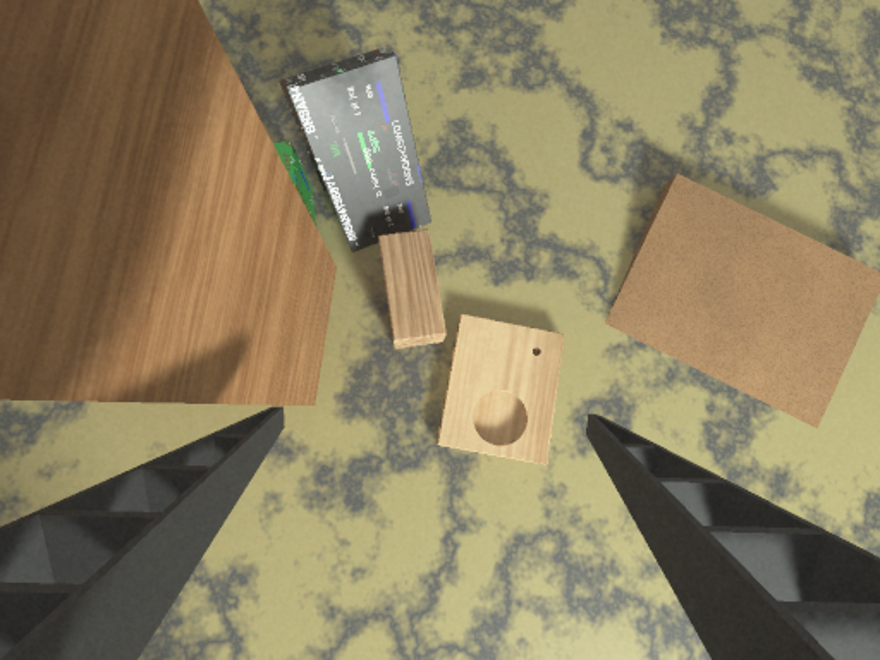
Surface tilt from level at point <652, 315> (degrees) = 8
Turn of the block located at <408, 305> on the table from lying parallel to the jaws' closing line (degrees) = 79
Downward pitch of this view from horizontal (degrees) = 79
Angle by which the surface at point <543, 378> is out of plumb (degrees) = 90
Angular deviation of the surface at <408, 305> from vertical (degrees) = 90
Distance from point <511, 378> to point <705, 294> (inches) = 6
